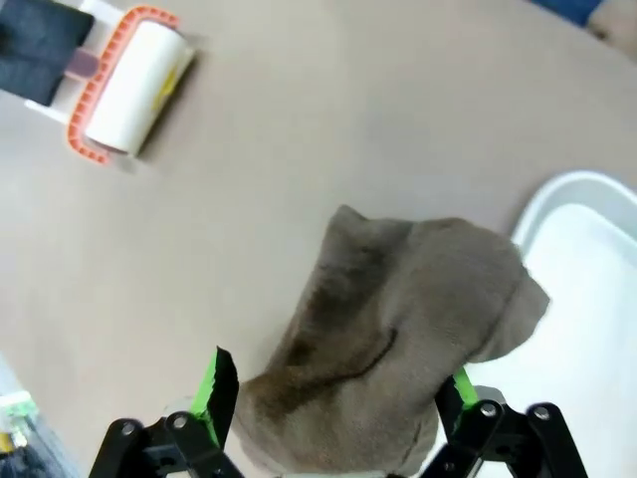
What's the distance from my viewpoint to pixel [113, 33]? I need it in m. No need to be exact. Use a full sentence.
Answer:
The z-distance from the camera to pixel [113, 33] is 0.23 meters.
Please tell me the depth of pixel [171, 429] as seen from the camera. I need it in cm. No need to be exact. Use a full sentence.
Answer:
In this image, the depth of pixel [171, 429] is roughly 9 centimeters.
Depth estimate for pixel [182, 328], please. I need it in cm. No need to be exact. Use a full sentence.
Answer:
From where the picture was taken, pixel [182, 328] is about 26 centimeters away.
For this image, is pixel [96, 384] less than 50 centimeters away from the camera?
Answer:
yep
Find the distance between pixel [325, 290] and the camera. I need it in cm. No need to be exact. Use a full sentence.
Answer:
Seen from the camera, pixel [325, 290] lies at a depth of 22 centimeters.
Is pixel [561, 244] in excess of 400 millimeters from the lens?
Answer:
nope
